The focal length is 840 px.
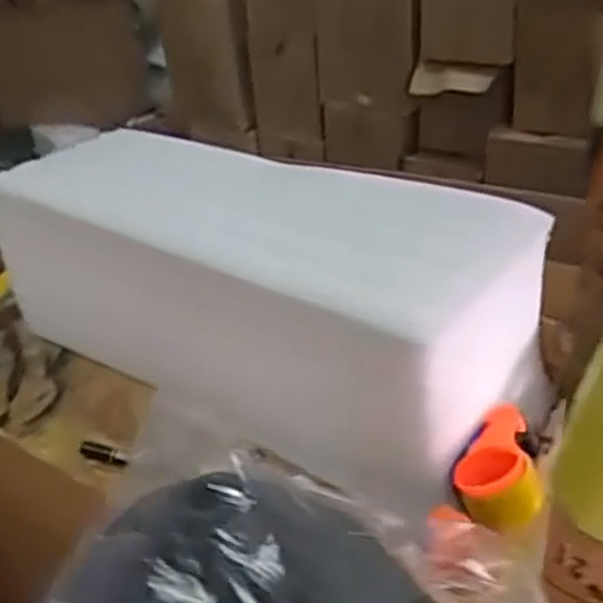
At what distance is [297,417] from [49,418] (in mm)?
384

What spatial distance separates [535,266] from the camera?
37.30 inches

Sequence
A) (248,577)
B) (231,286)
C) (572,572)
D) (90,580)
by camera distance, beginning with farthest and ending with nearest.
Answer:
1. (231,286)
2. (572,572)
3. (90,580)
4. (248,577)

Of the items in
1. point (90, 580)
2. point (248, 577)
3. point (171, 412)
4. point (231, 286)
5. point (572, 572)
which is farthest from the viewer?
point (171, 412)

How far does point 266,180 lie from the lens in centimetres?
108.8

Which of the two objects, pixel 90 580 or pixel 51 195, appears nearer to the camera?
pixel 90 580

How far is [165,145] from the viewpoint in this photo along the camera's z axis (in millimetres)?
1275

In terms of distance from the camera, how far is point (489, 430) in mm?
957

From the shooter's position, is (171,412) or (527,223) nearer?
(527,223)

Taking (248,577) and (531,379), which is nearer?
(248,577)

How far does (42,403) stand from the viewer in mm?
1159

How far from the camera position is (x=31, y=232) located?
116.3 cm

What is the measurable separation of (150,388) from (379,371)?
44.8cm

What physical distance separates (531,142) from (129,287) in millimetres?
1695

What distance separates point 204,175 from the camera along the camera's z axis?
1.196 meters

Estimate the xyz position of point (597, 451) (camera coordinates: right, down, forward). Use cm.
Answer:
(14.9, 7.6, 43.1)

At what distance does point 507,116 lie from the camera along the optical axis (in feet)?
7.937

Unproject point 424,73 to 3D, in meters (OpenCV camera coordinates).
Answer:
(0.348, -0.648, 2.438)

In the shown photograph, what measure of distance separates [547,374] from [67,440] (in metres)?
0.624

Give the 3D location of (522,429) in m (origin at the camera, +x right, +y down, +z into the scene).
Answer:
(0.250, 0.146, 0.960)

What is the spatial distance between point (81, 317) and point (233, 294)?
29.9 centimetres

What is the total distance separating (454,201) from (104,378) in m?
0.570

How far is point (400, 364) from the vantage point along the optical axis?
0.828 metres
